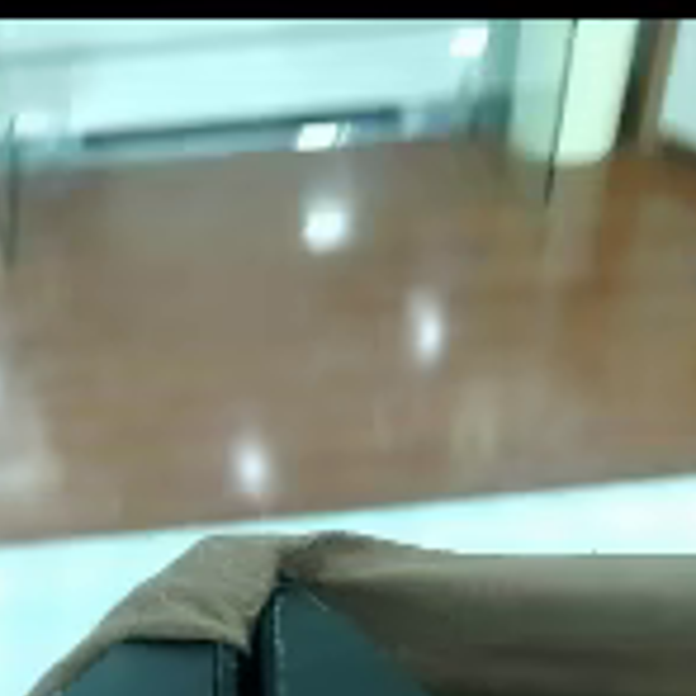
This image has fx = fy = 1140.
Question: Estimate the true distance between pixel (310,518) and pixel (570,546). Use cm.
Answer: Looks like 22.2 centimetres.

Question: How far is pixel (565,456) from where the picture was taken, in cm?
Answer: It's roughly 105.1 centimetres from the lens.

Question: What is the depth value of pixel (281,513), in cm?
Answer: The camera is 99.3 centimetres from pixel (281,513).

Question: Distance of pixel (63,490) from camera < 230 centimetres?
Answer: Yes

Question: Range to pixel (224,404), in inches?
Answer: Roughly 44.0 inches from the viewpoint.

